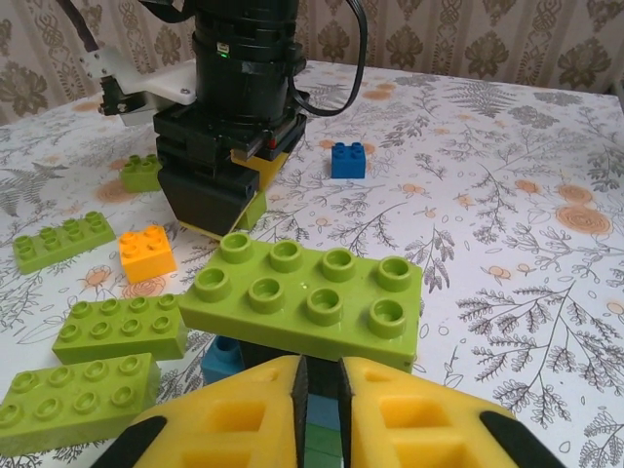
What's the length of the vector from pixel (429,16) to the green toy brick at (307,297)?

about 68.5 cm

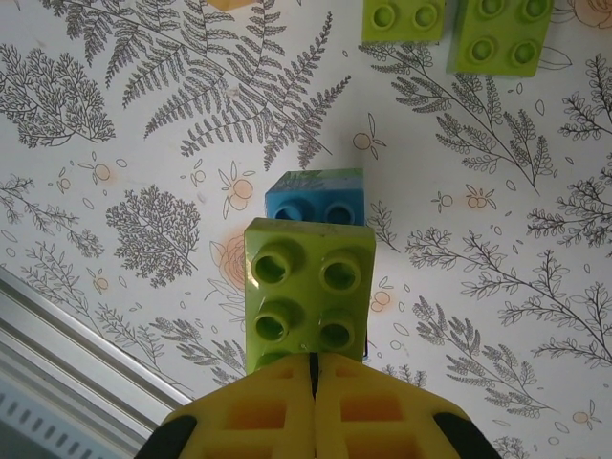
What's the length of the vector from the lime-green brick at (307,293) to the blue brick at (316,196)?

about 4.1 cm

